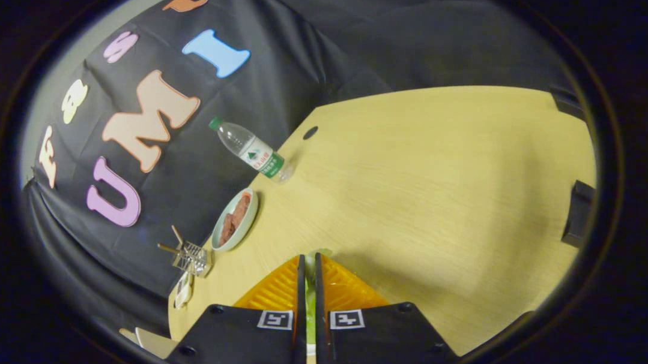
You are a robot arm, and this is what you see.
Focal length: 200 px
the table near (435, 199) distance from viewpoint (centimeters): 18
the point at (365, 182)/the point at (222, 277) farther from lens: point at (222, 277)
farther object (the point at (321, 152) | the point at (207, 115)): point at (207, 115)
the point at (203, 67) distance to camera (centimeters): 57
